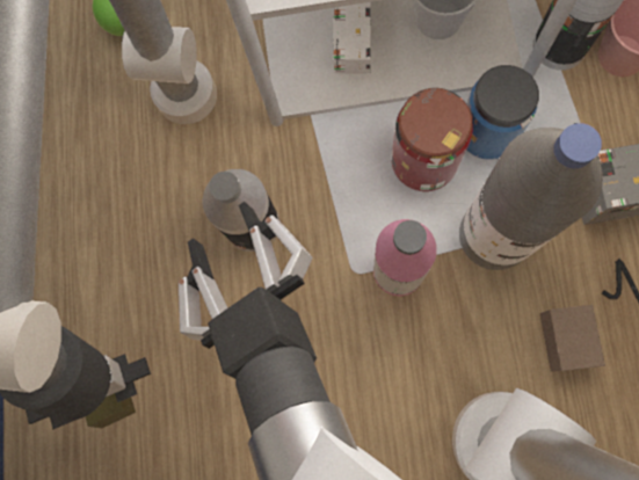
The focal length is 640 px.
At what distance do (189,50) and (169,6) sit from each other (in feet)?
0.61

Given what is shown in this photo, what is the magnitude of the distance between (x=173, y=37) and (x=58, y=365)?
0.38 metres

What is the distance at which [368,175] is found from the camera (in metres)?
0.79

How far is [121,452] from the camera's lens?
74.6 centimetres

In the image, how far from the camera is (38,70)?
0.43 metres

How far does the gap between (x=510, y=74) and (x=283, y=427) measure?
47.8 centimetres

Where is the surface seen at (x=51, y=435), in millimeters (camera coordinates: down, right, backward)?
(229, -314, -756)

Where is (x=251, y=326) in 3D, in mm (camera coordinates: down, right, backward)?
(59, -47, -436)

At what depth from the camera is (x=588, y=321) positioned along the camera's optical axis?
2.287ft

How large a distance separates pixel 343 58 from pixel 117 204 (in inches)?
13.30

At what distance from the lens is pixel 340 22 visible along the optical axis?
78.6 centimetres

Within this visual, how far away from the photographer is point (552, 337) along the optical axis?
70.7 centimetres

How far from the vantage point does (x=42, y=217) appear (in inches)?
32.04

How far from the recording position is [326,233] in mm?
784

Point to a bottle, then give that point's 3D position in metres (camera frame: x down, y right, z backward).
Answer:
(587, 12), at (-0.246, 0.290, -0.679)
